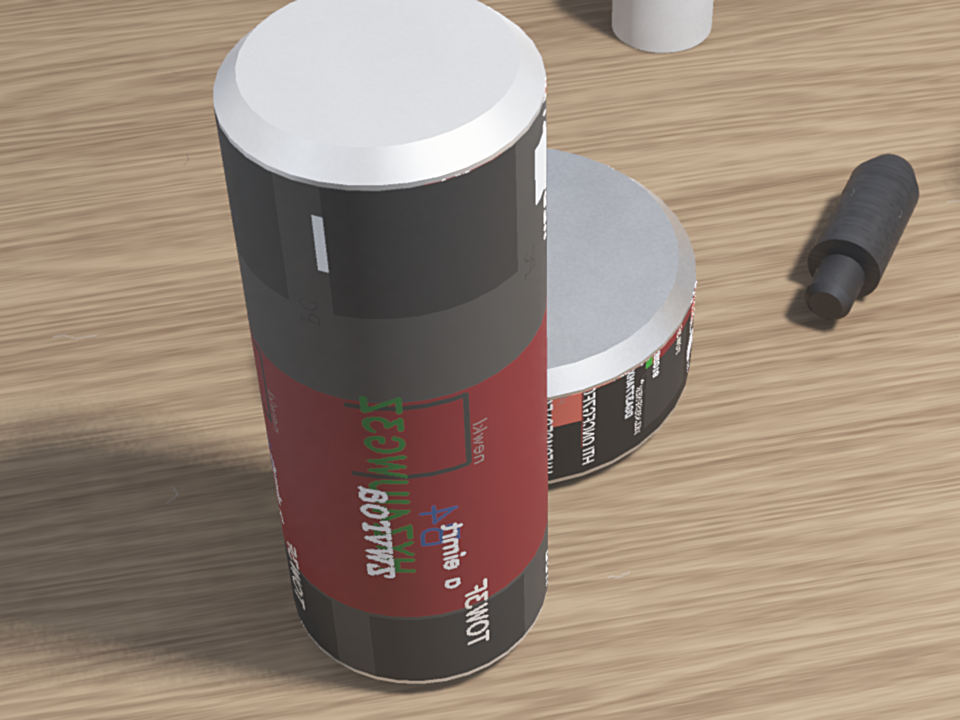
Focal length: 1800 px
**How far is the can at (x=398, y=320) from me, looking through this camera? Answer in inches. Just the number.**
11.3

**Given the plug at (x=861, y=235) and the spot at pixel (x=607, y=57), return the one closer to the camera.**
plug at (x=861, y=235)

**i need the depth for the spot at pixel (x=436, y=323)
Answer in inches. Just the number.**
11.4

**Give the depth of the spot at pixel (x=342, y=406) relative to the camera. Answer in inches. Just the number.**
11.9

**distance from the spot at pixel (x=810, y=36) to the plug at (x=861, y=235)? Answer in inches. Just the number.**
4.3

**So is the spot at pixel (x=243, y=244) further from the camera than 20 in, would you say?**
no

